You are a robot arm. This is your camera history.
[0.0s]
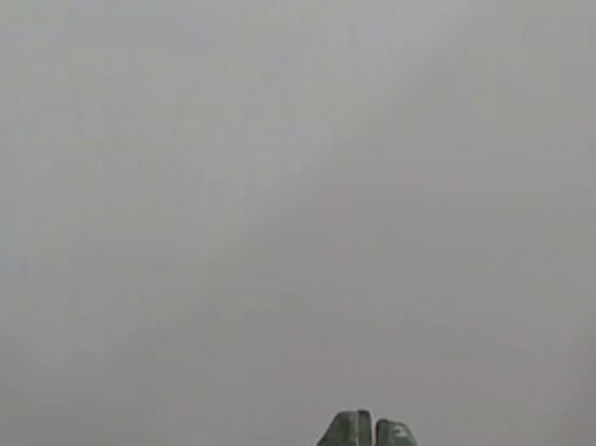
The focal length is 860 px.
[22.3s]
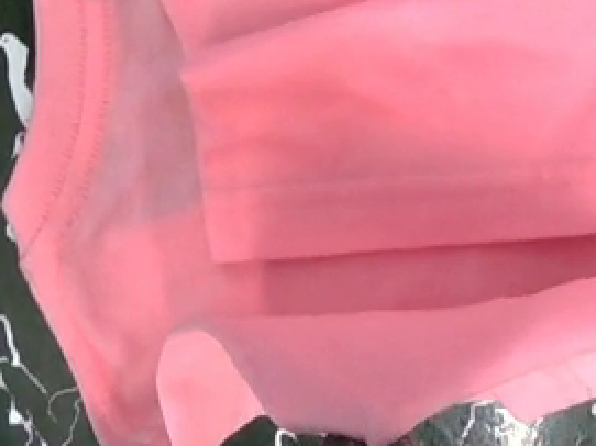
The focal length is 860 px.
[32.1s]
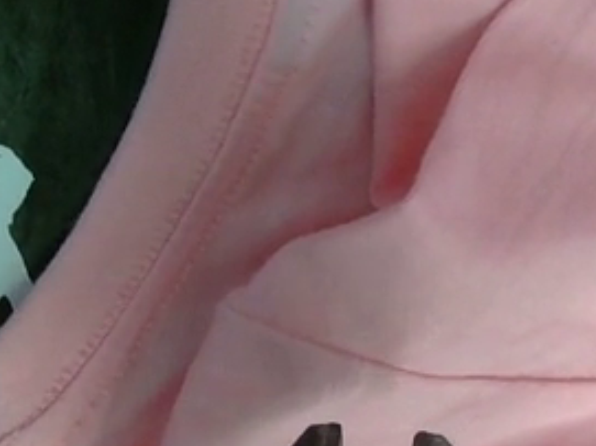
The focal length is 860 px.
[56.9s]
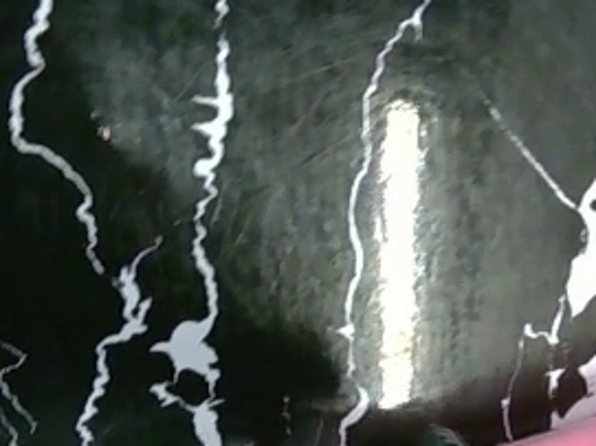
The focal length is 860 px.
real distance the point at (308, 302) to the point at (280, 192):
0.8 in
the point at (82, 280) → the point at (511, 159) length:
3.1 in
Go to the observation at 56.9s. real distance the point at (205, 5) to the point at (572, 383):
4.4 in
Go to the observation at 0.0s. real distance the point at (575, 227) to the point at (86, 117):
16.9 in
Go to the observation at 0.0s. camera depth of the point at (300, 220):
25.8 in
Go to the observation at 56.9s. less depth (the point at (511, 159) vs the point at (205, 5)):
the point at (205, 5)
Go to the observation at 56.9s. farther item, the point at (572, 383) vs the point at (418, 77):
the point at (572, 383)
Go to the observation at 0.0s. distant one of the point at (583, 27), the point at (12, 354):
the point at (583, 27)
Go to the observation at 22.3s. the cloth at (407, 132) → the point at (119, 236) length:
3.9 in
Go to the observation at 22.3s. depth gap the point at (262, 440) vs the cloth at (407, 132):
1.6 in
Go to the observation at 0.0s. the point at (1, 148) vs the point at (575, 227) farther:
the point at (575, 227)
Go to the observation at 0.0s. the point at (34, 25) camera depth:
22.3 in
